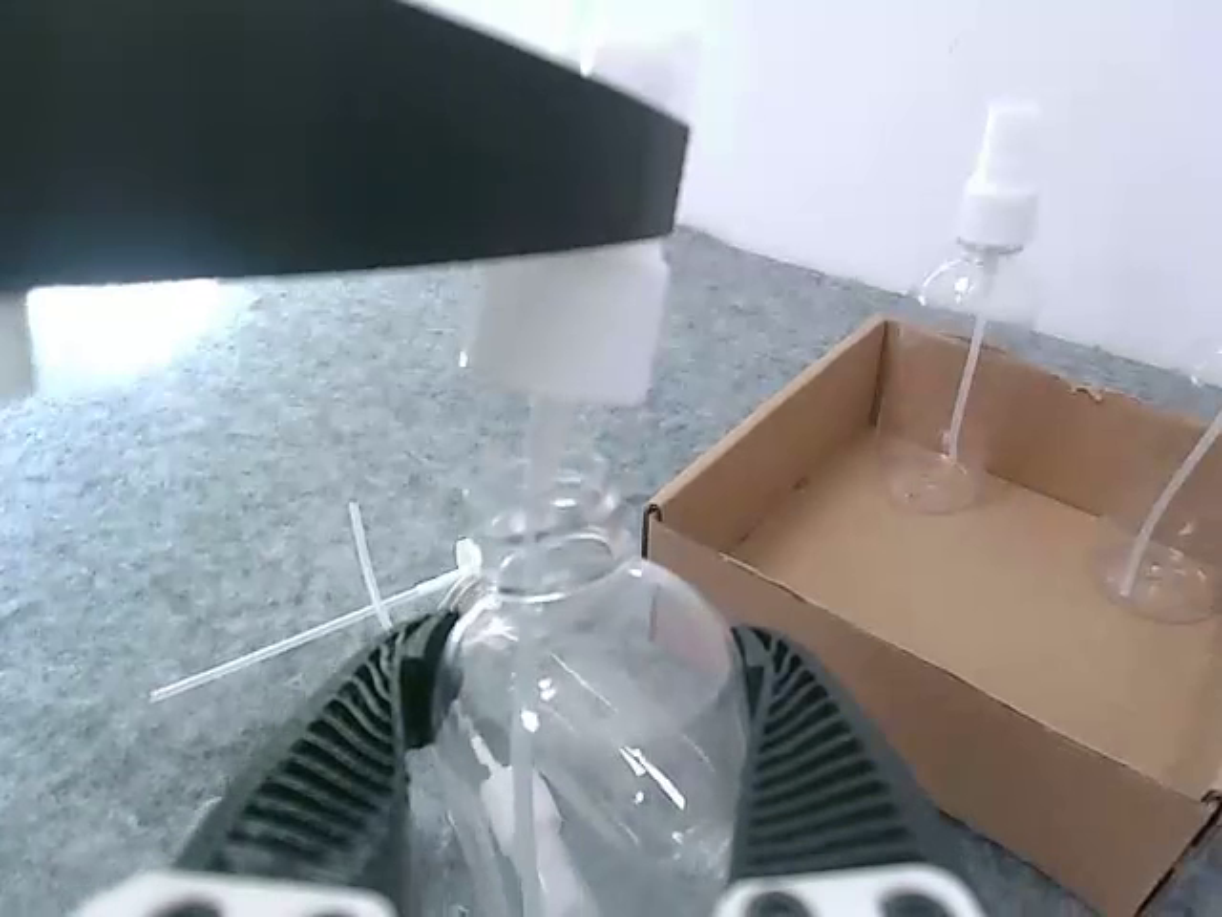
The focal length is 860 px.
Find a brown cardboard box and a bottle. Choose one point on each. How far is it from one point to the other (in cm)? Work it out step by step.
Brown cardboard box: pixel (1020, 658), depth ~ 27.1 cm
Bottle: pixel (978, 285), depth ~ 28.1 cm
Offset in the image plane ~ 11.9 cm
Depth offset = 28.1 - 27.1 = 1.0 cm
Total distance = sqrt(offset in the image plane**2 + depth offset**2) = sqrt(11.9**2 + 1.0**2) = 11.9 cm
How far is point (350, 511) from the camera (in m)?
0.336
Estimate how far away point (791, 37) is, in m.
0.422
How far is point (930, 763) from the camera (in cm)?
22.1
